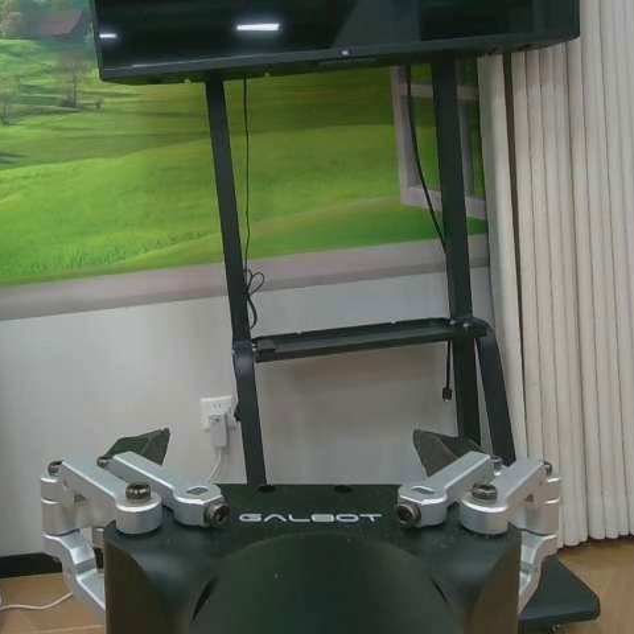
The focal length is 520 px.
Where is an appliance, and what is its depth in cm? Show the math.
Pixel: (175, 40)
Endpoints: (97, 41), (560, 41)
Size in pixels = 560 - 97 = 463 px
Actual size ≈ 92.6 cm
Depth = focal length * actual size / size in pixels = 520 * 92.6 / 463 = 104.0 cm
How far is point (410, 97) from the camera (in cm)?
126.4
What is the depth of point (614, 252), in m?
1.16
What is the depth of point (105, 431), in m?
1.35
